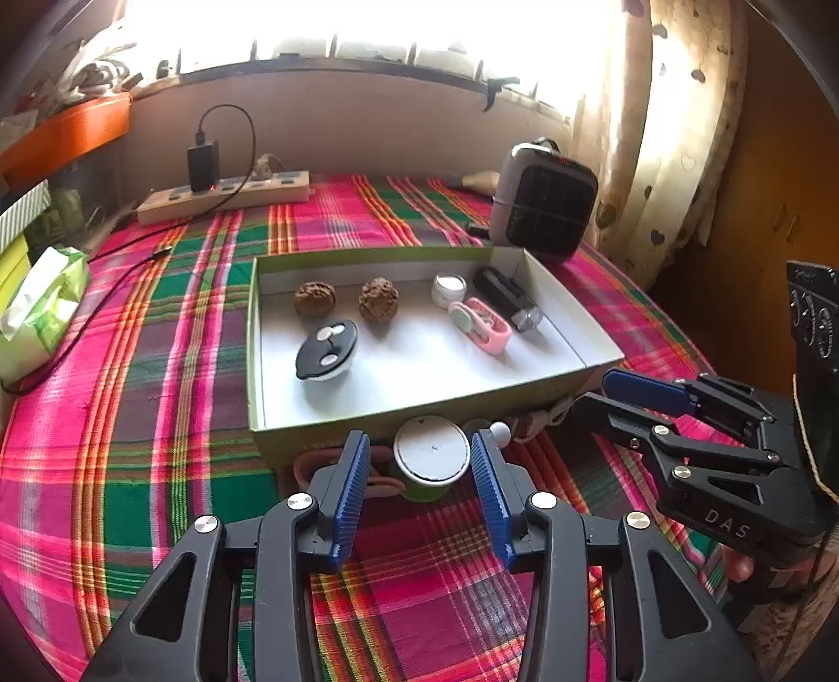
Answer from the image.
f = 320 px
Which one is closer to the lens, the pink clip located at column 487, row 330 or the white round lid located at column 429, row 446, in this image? the white round lid
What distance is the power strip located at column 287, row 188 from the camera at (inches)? 13.7 in
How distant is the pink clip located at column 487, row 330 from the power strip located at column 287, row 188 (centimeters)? 32.1 cm
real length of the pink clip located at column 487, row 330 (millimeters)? 47 mm
